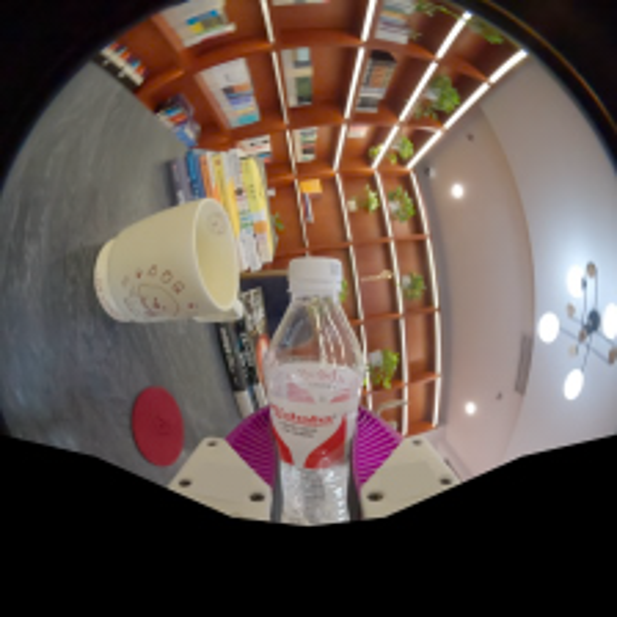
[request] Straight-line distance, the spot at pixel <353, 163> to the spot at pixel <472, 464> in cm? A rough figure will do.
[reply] 374 centimetres.
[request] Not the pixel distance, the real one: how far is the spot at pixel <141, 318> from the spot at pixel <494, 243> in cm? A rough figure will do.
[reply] 220 centimetres.
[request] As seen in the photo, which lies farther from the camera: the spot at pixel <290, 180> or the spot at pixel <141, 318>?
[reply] The spot at pixel <290, 180>.
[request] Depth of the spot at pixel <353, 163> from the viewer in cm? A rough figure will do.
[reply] 226 centimetres.
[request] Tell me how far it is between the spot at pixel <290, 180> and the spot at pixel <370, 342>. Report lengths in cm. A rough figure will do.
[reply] 196 centimetres.
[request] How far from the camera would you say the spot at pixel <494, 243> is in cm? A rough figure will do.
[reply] 149 centimetres.
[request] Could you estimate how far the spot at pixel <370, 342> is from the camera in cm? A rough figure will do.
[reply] 257 centimetres.
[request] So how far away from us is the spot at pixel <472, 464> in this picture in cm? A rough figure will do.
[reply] 184 centimetres.
